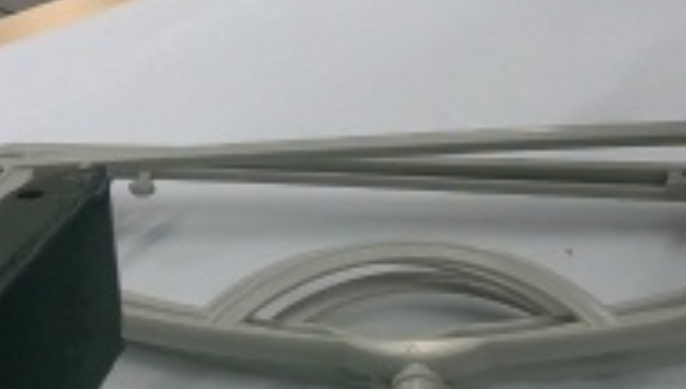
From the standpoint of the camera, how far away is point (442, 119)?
399 millimetres

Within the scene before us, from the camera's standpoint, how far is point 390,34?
48.1cm

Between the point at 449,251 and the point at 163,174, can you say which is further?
the point at 163,174

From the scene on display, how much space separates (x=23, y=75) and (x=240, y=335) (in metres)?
0.263

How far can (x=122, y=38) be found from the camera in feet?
1.594

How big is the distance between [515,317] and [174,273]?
128mm

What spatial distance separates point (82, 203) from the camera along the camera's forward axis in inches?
3.42

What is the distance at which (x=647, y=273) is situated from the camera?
0.302 meters

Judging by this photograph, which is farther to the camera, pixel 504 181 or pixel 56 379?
pixel 504 181

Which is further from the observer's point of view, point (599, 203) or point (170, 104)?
point (170, 104)

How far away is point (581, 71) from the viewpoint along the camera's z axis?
437 millimetres

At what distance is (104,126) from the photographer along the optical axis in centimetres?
39.9

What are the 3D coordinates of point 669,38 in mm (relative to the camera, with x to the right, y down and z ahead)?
(195, -93, 468)

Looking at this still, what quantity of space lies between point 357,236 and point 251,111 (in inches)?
4.63

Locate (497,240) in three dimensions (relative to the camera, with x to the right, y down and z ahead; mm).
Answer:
(62, 18, 321)

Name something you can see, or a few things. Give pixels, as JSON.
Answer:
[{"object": "hangers", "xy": [401, 339]}]

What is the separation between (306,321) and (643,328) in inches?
4.40

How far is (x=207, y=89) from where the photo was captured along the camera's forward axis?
0.431 m
